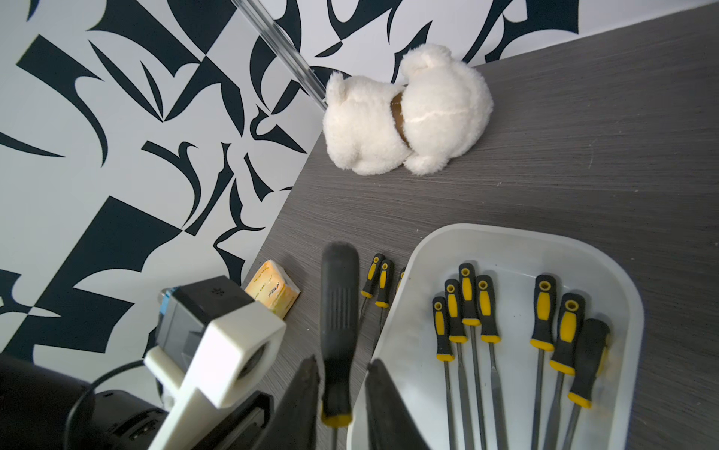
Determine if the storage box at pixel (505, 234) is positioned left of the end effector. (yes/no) no
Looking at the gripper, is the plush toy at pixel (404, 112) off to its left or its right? right
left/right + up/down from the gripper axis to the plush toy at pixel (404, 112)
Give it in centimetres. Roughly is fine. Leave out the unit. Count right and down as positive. [7, -7]
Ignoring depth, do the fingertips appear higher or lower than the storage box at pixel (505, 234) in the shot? lower
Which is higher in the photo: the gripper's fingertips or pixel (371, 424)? the gripper's fingertips
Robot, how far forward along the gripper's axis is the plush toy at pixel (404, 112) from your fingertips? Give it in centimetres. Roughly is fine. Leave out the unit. 29
